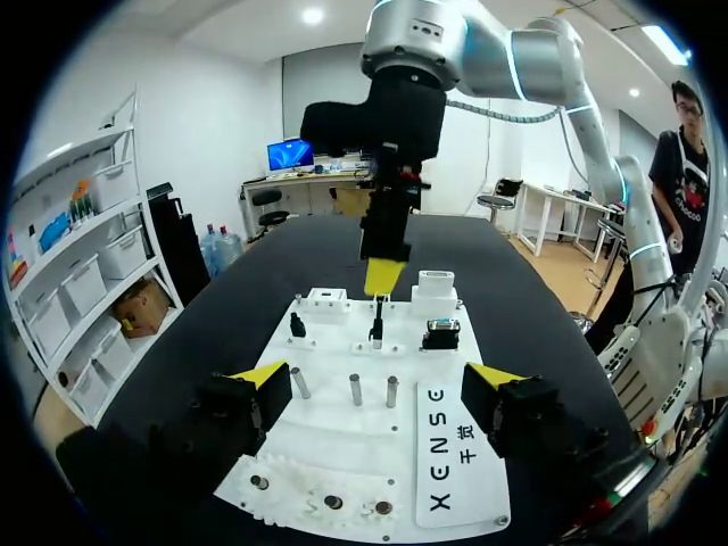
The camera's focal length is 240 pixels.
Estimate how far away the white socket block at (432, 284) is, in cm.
31.1
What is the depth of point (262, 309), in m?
0.34
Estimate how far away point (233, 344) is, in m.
0.27
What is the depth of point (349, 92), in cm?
248.9
